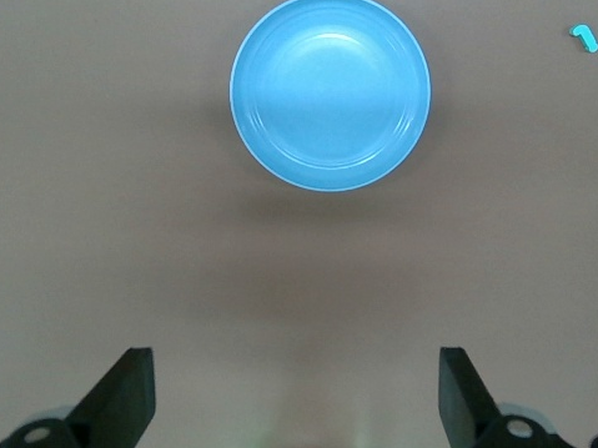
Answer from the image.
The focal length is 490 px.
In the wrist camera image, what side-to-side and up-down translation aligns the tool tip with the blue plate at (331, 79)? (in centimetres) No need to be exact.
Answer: 1 cm to the right; 13 cm up.
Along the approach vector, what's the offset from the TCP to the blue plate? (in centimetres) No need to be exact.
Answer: 34 cm.
